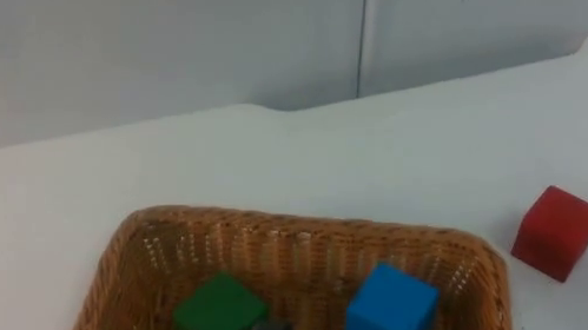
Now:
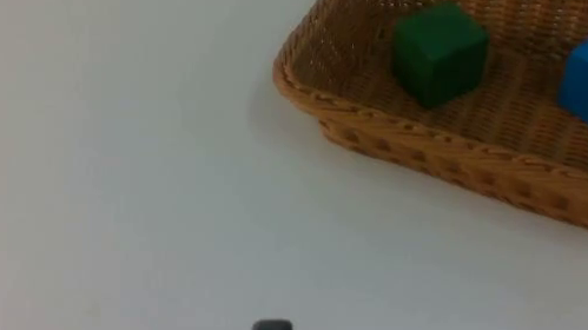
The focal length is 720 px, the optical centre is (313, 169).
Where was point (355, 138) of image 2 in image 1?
out of view
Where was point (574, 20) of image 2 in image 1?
[343, 257]
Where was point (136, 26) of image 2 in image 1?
out of view
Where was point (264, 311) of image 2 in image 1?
out of view
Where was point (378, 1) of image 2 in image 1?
[153, 268]
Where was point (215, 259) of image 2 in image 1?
out of view
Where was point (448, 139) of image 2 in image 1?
out of view
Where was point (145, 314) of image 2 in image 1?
out of view
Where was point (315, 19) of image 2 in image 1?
[86, 328]
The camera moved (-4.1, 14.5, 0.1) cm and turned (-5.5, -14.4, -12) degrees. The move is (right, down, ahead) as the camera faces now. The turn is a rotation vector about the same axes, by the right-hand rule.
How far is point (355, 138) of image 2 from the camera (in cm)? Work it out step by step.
Match in image 1: out of view, so can't triangulate
Depth by eye ~ 49.8 cm
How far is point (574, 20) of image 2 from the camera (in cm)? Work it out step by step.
Match in image 1: (343, 257)
Lens distortion: small
Corrected for the turn = (343, 257) rotated by (5.5, 14.4, 12) degrees = (515, 214)
Disparity in y = 214 - 20 = 194 px
Pixels from centre = 214 - 169 = 45 px
Depth = (focal length * move down - pixels from centre * move ahead) / disparity = (720 * 14.5 - 45 * 0.1) / 194 = (10440 - 4.5) / 194 = 10435.5 / 194 = 53.8 cm
